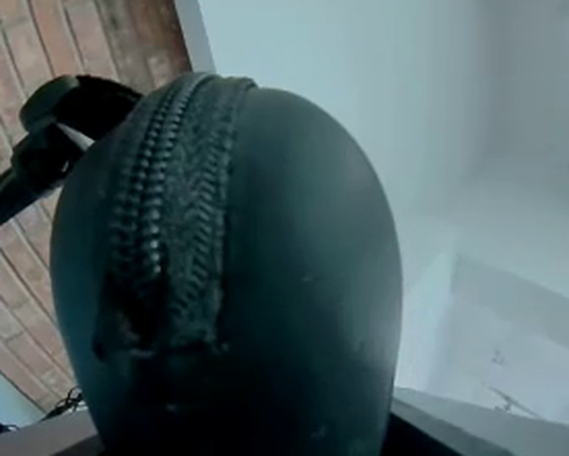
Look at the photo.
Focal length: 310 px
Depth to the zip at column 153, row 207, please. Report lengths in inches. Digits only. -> 2.3
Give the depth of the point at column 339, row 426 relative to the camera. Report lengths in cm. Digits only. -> 6.1
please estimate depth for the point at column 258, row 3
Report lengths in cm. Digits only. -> 54.4
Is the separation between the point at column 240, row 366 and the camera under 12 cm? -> Yep
